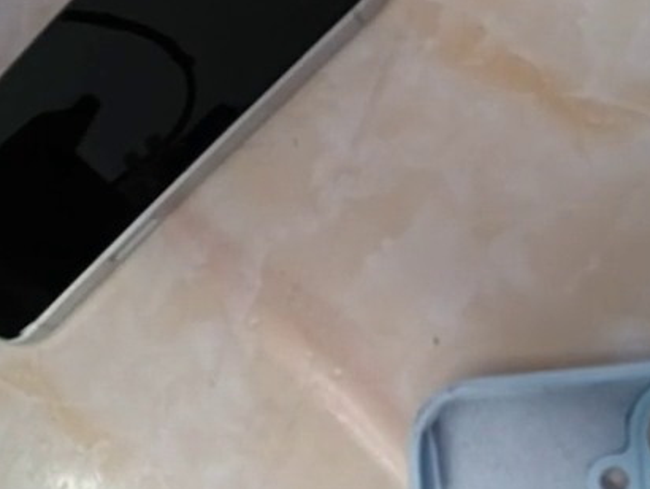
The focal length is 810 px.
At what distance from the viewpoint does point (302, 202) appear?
0.659ft

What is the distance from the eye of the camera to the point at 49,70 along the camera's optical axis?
22.4 cm

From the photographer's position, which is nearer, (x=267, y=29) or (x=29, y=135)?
(x=267, y=29)

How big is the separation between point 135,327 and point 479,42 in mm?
115

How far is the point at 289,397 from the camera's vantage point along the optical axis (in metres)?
0.194

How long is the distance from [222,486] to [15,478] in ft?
0.213

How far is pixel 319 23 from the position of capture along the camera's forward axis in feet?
0.644

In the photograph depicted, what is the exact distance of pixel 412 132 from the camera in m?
0.194

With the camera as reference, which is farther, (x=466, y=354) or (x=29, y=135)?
(x=29, y=135)

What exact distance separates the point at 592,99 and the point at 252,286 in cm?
9.4

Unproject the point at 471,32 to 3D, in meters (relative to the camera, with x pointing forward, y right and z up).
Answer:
(0.194, 0.036, 0.052)

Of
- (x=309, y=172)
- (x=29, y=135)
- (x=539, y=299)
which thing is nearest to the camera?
(x=539, y=299)

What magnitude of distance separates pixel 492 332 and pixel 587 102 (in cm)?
5.8

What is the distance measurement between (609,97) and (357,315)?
79 millimetres

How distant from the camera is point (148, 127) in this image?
20.9cm

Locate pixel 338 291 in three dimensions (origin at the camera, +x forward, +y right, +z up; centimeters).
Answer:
(19.4, 0.3, -1.1)

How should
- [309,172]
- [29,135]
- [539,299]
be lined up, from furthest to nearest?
1. [29,135]
2. [309,172]
3. [539,299]

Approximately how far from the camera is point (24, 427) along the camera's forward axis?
0.217 metres

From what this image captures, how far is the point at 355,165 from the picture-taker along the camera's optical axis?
19.8 cm

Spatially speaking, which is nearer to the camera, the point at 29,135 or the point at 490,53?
the point at 490,53

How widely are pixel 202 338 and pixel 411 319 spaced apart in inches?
2.13

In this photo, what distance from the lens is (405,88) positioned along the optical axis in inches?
7.75

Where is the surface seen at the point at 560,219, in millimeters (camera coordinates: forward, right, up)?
(180, 54, 5)
